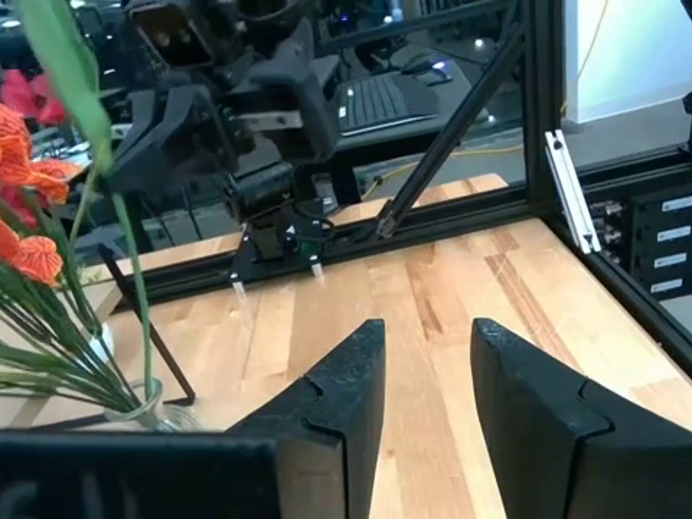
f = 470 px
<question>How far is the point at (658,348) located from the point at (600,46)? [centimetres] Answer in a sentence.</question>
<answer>The point at (658,348) and the point at (600,46) are 318.3 cm apart.</answer>
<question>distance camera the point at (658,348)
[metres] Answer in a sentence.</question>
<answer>The estimated depth of the point at (658,348) from the camera is 0.380 m.</answer>
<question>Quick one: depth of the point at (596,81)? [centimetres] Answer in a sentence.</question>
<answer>The estimated depth of the point at (596,81) from the camera is 298.4 cm.</answer>
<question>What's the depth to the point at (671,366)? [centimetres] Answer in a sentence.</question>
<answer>The point at (671,366) sits 36.0 cm from the camera.</answer>
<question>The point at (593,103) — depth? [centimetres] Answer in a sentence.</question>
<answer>From the viewpoint of this photo, the point at (593,103) is 305.1 cm away.</answer>
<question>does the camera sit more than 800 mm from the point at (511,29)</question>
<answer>No</answer>
